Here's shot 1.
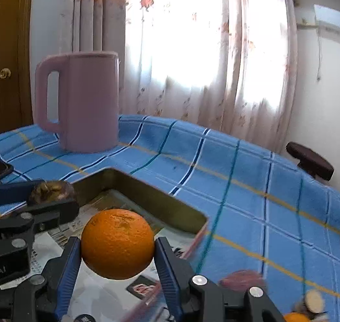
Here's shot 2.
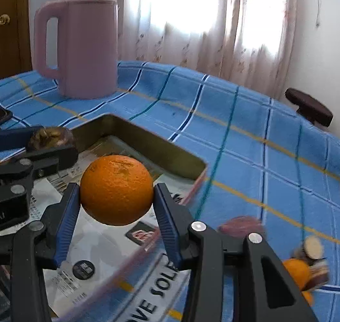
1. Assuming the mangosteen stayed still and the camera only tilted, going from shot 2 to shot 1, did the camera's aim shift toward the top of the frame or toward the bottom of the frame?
Toward the top of the frame.
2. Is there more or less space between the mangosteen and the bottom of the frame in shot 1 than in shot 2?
Less.
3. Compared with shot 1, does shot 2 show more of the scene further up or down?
Down.
